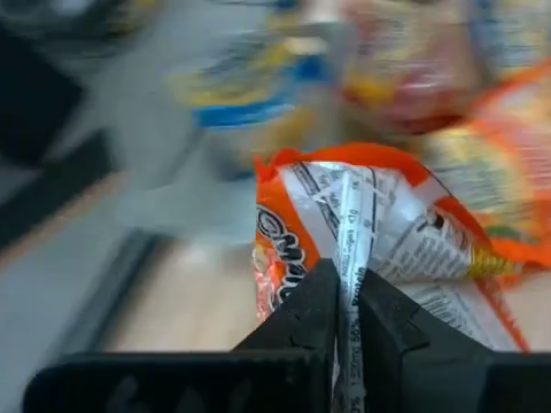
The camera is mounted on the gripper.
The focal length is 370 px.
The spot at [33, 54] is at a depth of 233 centimetres.
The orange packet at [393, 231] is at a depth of 11 centimetres.
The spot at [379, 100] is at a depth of 27 centimetres.
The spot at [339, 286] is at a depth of 9 centimetres.
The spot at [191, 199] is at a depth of 34 centimetres.
